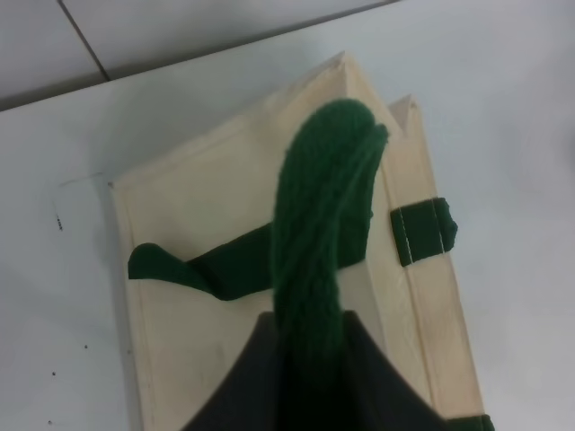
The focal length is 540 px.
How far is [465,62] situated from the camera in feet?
1.573

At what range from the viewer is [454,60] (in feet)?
1.575

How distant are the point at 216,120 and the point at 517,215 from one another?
0.855 feet

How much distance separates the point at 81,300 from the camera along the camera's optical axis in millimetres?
438

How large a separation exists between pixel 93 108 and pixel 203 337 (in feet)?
0.730

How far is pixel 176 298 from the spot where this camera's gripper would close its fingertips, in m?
0.307

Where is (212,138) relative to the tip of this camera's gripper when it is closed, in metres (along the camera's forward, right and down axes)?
(0.299, -0.066, -0.092)

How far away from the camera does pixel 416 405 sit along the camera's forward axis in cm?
8.4

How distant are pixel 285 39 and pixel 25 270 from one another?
0.294 meters

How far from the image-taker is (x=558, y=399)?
40.3 centimetres

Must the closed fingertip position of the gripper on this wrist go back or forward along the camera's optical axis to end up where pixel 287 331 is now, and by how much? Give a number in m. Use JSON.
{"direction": "back", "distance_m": 0.028}

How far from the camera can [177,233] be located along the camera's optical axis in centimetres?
41.5

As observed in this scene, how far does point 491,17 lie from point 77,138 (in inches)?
14.89

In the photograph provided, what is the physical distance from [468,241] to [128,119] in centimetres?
30.1

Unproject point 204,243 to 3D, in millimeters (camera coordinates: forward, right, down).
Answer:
(402, -65, 18)

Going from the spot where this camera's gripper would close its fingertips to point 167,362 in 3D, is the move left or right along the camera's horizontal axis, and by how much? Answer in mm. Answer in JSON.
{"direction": "left", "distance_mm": 97}

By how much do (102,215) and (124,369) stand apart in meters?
0.126

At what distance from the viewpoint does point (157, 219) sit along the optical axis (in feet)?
1.401

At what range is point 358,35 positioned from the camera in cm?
48.8

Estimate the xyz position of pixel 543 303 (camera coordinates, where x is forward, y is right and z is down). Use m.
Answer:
(0.420, 0.191, 0.064)

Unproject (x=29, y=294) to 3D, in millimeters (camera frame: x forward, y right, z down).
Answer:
(439, -210, 61)

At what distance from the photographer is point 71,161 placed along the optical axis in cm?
46.3
